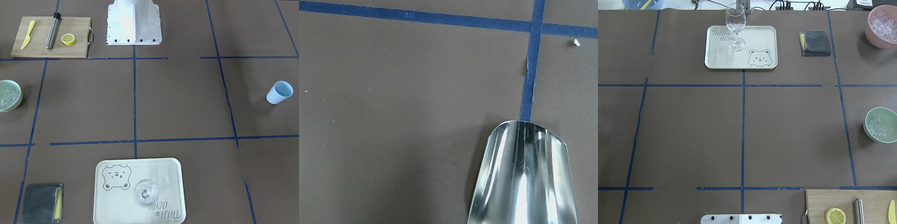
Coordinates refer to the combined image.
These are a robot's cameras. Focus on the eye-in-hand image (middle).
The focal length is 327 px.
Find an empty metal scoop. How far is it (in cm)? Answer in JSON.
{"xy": [522, 196], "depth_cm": 30.0}
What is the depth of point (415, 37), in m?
0.32
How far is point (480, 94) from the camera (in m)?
0.32
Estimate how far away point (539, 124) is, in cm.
31.3
